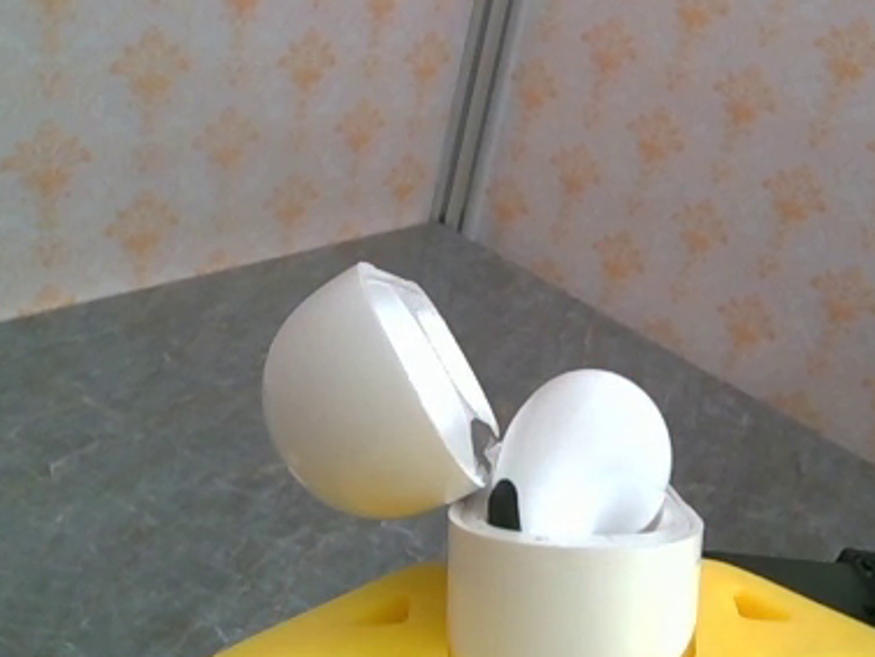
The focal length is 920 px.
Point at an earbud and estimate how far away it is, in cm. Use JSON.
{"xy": [586, 446], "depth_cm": 7.5}
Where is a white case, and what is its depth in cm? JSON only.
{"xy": [569, 616], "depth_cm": 6.6}
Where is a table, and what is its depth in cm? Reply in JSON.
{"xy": [126, 419], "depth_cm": 54.6}
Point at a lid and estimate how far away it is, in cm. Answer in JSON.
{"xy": [363, 391], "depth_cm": 6.7}
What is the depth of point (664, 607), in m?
0.068
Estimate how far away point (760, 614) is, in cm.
7.9
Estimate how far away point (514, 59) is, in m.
0.904
